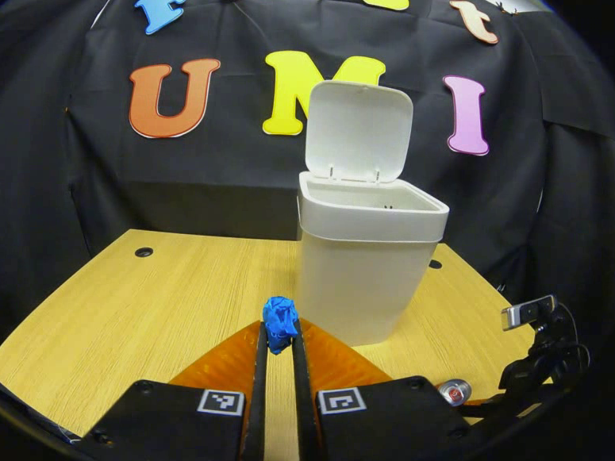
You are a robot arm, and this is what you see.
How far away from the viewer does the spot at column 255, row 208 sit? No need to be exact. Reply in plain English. Depth: 741 millimeters.
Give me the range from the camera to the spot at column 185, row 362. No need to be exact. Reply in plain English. Close to 343 millimeters.
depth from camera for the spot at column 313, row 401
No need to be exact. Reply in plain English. That's 66 millimeters.
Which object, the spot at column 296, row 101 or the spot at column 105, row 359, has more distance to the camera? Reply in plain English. Looks like the spot at column 296, row 101.
